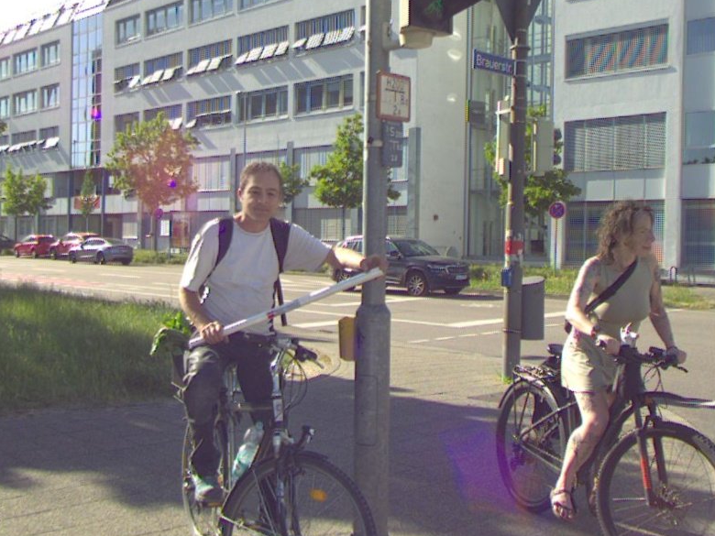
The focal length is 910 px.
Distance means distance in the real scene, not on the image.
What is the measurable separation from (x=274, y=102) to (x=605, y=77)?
25.6 meters

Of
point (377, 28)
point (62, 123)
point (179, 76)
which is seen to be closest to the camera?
point (377, 28)

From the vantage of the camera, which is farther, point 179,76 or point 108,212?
point 108,212

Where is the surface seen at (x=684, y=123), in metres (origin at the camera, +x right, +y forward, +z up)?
(13.04, 38.61, 5.69)

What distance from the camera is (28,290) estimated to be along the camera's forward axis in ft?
50.8

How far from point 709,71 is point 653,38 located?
2.80 metres

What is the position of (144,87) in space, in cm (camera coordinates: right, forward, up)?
(-1562, 6487, 1266)

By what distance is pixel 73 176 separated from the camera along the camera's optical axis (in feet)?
244

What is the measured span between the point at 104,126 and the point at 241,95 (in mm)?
16187

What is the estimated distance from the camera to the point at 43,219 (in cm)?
7658

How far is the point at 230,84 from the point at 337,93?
8.57m

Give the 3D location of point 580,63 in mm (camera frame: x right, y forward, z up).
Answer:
(9721, 41737, 8767)

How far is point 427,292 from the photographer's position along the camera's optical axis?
2589 centimetres

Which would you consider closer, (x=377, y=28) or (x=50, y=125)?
(x=377, y=28)

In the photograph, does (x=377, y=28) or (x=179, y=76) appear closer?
(x=377, y=28)

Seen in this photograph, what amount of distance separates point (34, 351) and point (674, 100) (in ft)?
114

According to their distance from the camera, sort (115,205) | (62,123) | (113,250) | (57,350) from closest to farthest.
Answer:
(57,350) < (113,250) < (115,205) < (62,123)

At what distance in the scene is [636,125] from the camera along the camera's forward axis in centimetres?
4306

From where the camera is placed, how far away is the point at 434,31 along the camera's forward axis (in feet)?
13.0

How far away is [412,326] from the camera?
17.3 m

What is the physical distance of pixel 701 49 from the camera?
38.2 meters

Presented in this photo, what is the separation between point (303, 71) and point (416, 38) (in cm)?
5064

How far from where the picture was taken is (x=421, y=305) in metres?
22.2
